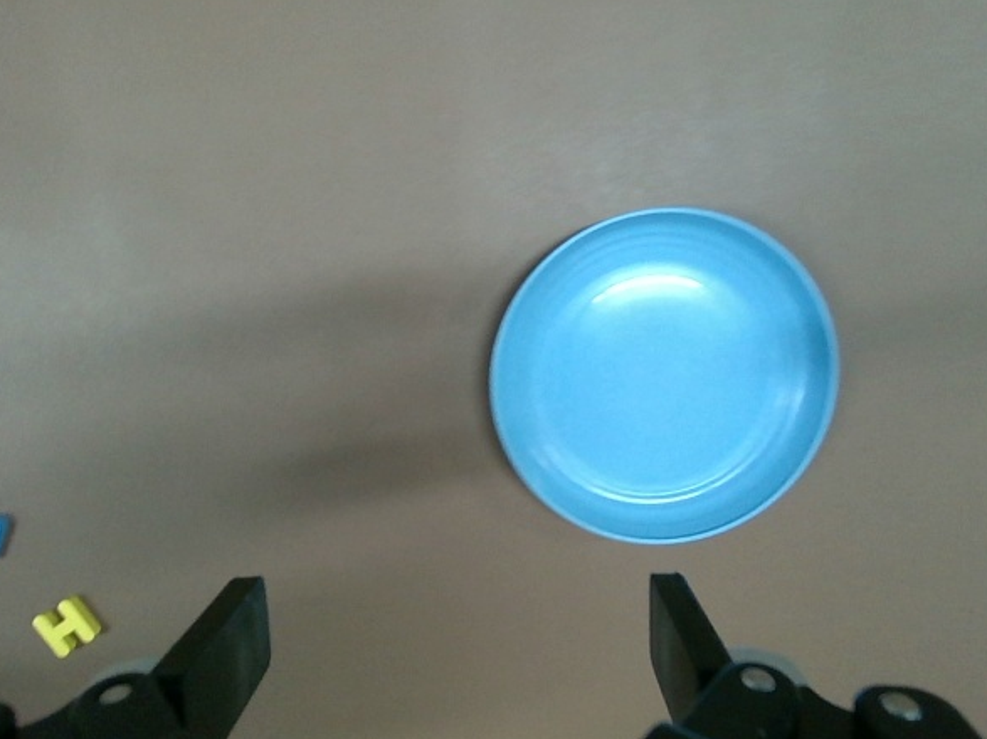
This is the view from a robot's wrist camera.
left or right of the gripper, the blue plate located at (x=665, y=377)? Answer: Right.
how far is the blue plate in front of gripper along the direction its pointing
A rough figure will do. Answer: 23cm in the pointing direction.
